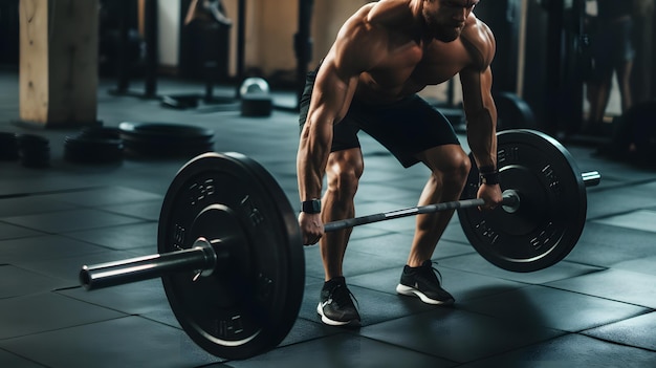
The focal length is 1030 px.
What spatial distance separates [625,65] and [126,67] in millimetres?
4805

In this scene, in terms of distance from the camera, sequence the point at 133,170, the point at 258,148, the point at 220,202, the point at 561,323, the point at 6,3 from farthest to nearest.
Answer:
1. the point at 6,3
2. the point at 258,148
3. the point at 133,170
4. the point at 561,323
5. the point at 220,202

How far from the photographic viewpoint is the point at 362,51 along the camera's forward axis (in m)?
2.68

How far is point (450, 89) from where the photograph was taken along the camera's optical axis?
897 cm

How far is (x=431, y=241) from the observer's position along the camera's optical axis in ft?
10.5

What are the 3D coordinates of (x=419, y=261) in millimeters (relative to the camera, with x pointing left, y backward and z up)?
(-286, -3219, -242)

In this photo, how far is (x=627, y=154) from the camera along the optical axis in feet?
21.4

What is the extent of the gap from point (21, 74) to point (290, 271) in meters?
5.39

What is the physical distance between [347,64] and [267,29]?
28.5 feet

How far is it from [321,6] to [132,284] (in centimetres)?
758

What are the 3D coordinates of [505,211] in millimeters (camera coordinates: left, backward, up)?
(-580, -3365, -89)

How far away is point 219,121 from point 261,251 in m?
5.80

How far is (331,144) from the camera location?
2.87 metres

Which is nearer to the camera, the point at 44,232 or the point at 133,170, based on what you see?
the point at 44,232

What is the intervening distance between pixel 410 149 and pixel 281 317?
894mm

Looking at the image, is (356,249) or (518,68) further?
(518,68)

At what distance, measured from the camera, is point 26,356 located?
254cm

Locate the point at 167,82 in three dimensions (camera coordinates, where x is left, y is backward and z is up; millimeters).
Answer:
(1773, -11367, 1120)

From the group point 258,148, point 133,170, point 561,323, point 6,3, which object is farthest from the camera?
point 6,3

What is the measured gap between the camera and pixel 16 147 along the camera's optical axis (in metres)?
5.78

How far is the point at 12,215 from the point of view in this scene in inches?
171

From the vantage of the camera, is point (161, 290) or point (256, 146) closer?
point (161, 290)

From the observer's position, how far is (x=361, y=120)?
301 centimetres
